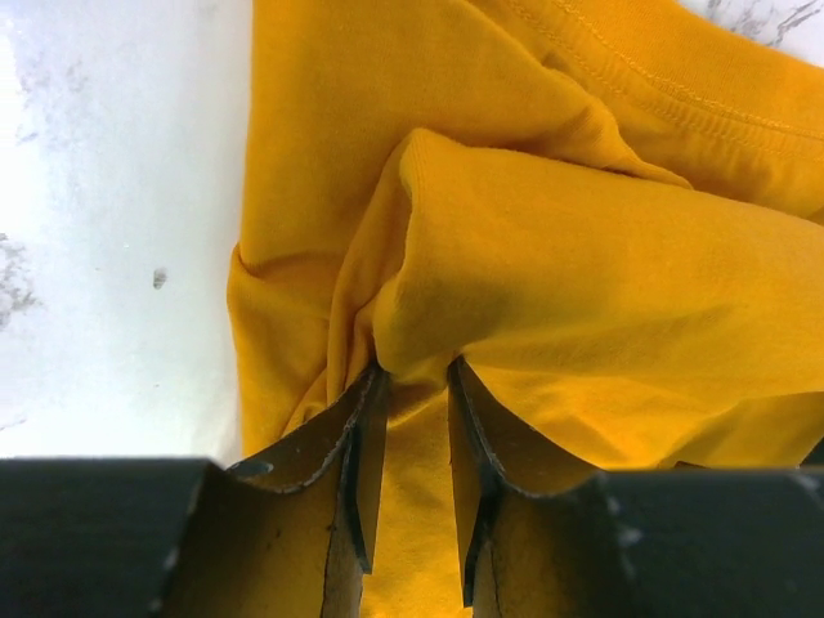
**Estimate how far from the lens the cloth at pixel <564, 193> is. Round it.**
It's roughly 13 cm from the lens.

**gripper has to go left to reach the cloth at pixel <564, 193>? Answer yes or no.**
No.

